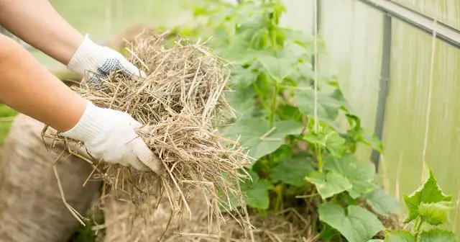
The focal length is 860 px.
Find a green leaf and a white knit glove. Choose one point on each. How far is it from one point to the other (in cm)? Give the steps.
Green leaf: pixel (259, 130), depth ≈ 205.5 cm
White knit glove: pixel (113, 138), depth ≈ 160.7 cm
Difference across the image ≈ 28.8 cm
Depth difference = 205.5 - 160.7 = 44.8 cm
Total distance = √(difference across the image² + depth difference²) = √(28.8² + 44.8²) = 53.3 cm
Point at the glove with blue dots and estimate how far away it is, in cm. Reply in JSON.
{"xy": [100, 63], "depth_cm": 185.0}
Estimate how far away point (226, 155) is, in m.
1.670
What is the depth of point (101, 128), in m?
1.600
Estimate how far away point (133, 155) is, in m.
1.625
